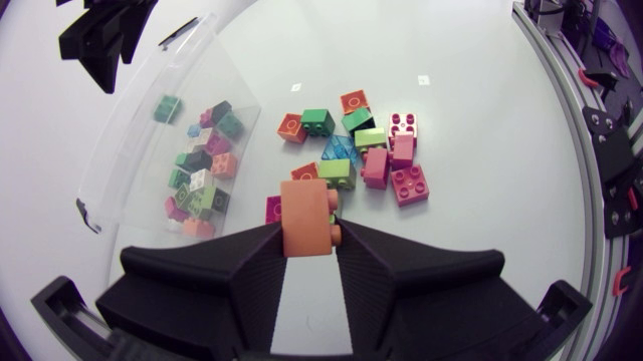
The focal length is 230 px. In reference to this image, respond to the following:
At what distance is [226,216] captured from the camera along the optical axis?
29.2cm

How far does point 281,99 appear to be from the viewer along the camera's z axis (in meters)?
0.352

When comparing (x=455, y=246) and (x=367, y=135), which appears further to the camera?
(x=367, y=135)

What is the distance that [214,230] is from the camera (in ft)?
0.885

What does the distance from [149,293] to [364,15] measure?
50.4cm

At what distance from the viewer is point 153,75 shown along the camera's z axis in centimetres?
30.3

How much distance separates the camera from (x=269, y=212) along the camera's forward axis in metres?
0.245

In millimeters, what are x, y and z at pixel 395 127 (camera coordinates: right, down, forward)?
(89, -38, 230)

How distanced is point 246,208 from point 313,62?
261mm

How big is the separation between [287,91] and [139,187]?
263mm

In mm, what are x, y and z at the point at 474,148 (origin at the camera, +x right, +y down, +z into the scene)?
(177, -16, 202)

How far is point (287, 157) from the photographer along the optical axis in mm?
294

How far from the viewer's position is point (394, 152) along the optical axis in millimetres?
207

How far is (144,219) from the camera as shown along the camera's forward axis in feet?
0.568

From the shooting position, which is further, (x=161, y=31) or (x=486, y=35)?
(x=161, y=31)

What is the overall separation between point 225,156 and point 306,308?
8.38 inches

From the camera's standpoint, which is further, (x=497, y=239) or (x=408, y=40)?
(x=408, y=40)

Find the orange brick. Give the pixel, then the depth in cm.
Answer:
[305,213], 8.8 cm
